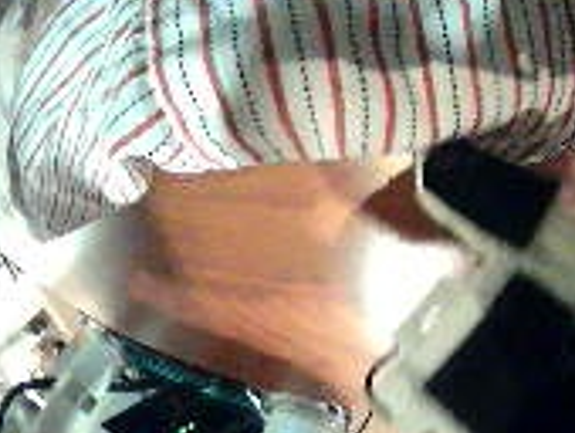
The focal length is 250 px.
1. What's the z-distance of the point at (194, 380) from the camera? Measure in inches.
15.6 inches
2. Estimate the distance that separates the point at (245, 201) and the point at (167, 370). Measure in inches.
19.2 inches
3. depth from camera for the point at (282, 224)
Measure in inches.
3.9 inches
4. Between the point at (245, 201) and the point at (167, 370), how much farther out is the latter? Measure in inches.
12.7 inches
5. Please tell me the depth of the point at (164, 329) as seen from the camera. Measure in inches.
7.6 inches
